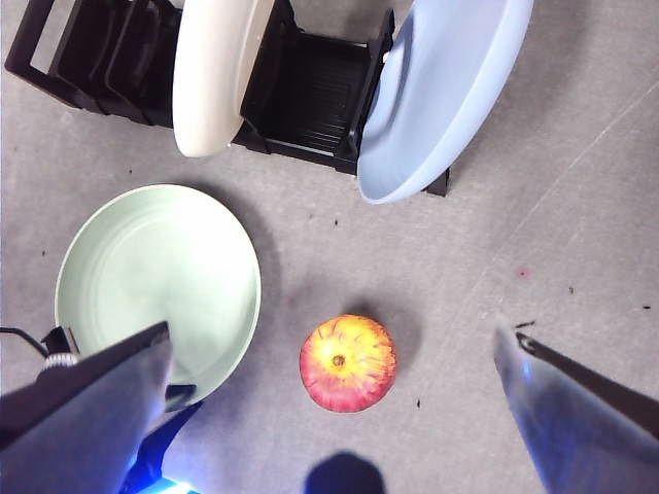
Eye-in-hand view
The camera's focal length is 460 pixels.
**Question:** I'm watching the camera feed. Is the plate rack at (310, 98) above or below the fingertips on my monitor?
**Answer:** In the photo, the plate rack at (310, 98) is above the fingertips.

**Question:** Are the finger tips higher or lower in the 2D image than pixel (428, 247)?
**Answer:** In the 2D image, the finger tips appear lower than pixel (428, 247).

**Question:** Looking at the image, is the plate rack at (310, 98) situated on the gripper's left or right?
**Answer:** To line up with the plate rack at (310, 98), the gripper must shift left.

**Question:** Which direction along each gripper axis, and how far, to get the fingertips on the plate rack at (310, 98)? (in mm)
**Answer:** The hand-frame displacement from the fingertips to the plate rack at (310, 98) is 24 mm to the left, 45 mm up and 328 mm forward.

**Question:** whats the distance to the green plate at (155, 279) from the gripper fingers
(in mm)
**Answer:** The green plate at (155, 279) sits 343 mm from the gripper's fingertips.

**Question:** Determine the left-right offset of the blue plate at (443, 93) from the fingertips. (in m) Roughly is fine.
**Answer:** Taken left-right from the claw, the blue plate at (443, 93) is located 0.07 m to the right.

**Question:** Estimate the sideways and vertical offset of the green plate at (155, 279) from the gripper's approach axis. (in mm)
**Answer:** The in-plane displacement from the gripper axis to the green plate at (155, 279) amounts to 168 mm to the left and 114 mm down.

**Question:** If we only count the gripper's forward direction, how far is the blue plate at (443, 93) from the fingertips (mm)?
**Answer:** The blue plate at (443, 93) lies ahead of the gripper tips, along the gripper axis, by 222 mm.

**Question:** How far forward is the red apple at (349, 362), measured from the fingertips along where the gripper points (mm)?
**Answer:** Moving straight along its axis, the tool tip reaches the level of the red apple at (349, 362) after 160 mm.

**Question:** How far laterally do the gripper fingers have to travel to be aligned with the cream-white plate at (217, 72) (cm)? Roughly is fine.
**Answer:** The sideways correction needed to align the end effector with the cream-white plate at (217, 72) is 7 cm to the left.

